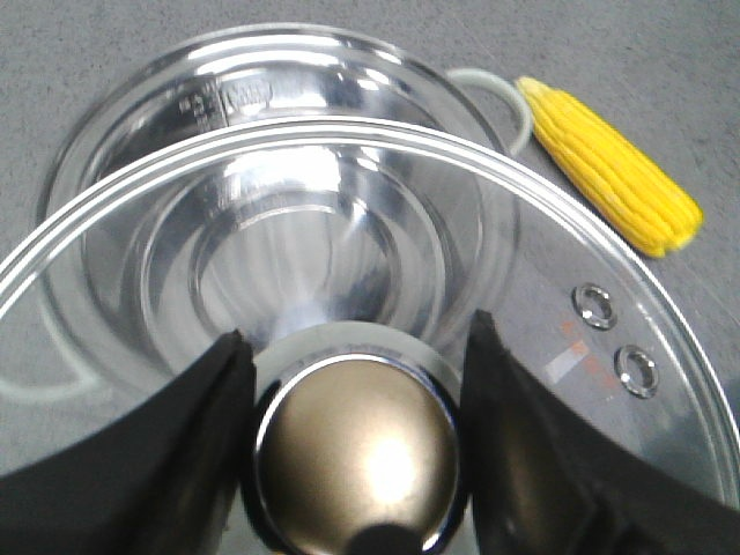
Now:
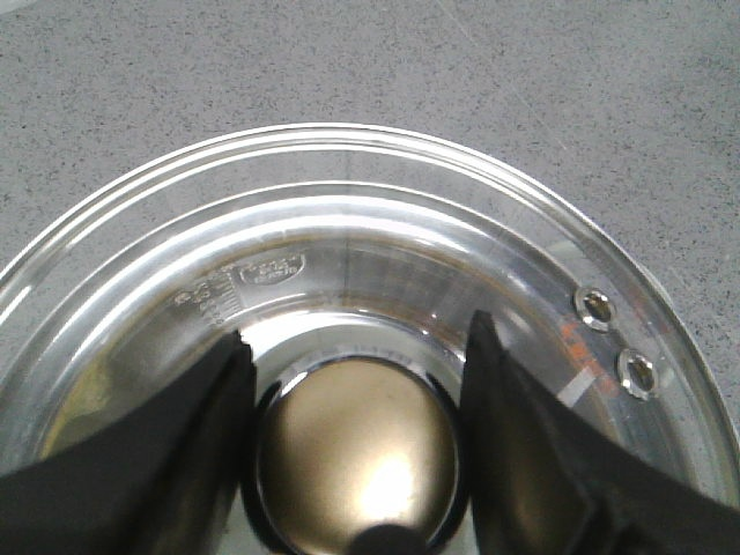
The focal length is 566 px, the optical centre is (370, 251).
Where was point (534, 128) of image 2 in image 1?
[467, 42]
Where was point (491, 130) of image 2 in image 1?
[432, 43]
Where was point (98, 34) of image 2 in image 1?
out of view
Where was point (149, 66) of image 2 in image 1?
out of view
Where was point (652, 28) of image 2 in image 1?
out of view
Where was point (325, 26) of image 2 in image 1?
out of view
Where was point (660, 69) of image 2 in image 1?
out of view
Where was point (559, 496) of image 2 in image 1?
on the gripper
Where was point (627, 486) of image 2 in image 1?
on the gripper
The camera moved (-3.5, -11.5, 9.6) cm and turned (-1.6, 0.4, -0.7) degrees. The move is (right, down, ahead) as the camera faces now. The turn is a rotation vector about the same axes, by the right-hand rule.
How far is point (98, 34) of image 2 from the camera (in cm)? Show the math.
Match in image 1: out of view, so can't triangulate
Depth ≈ 44.3 cm
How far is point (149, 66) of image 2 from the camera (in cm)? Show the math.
Match in image 1: out of view, so can't triangulate
Depth ≈ 43.3 cm
